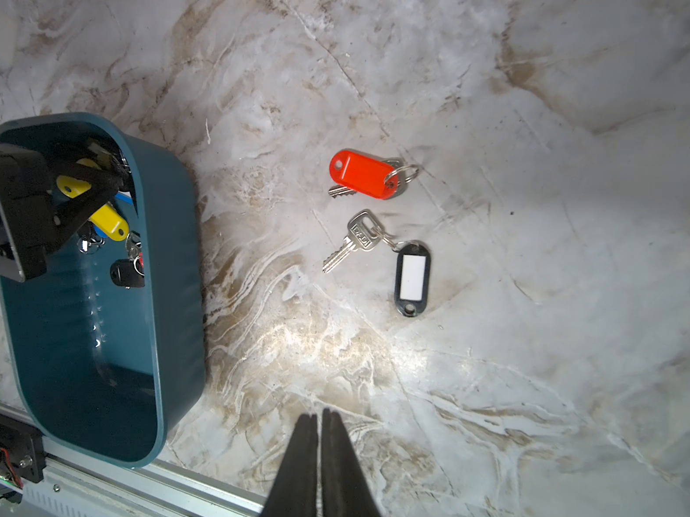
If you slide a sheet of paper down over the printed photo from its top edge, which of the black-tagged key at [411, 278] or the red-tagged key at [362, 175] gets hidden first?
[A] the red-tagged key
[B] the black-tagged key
[A]
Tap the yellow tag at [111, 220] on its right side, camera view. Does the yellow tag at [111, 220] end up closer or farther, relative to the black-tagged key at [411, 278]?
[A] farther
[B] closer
[A]
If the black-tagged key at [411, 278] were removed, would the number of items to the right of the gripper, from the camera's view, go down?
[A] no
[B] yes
[B]
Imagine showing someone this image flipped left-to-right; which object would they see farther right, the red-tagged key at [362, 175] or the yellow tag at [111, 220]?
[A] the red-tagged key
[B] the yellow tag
[B]
